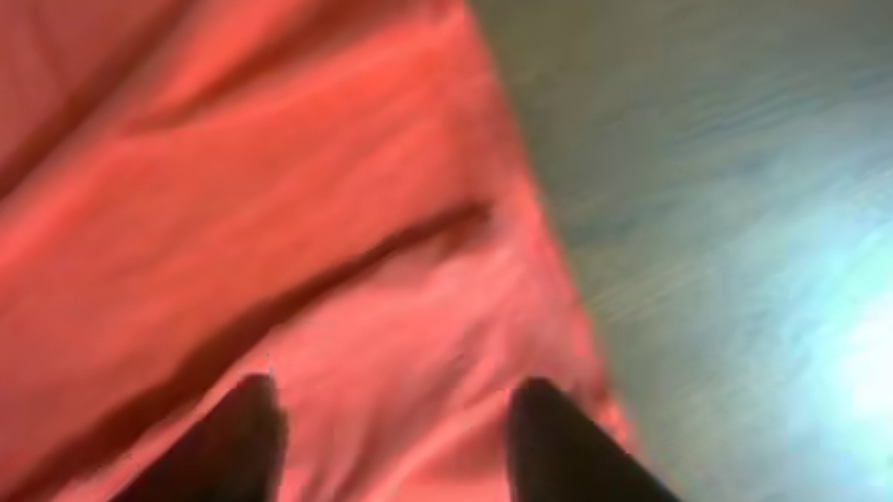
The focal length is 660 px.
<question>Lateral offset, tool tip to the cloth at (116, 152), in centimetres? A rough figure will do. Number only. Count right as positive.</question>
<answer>-11</answer>
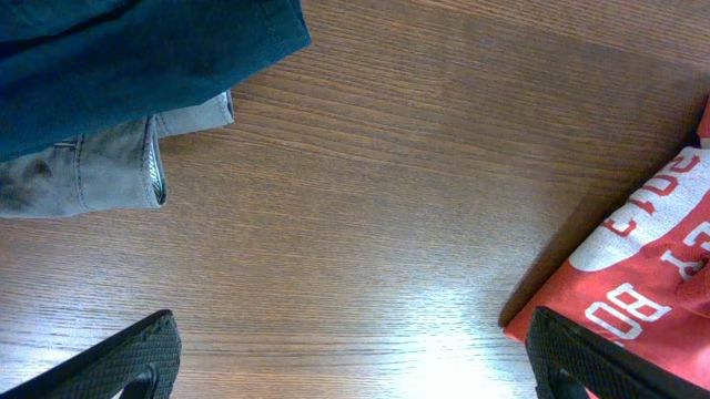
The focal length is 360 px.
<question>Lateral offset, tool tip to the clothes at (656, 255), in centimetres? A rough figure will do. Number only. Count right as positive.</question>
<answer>22</answer>
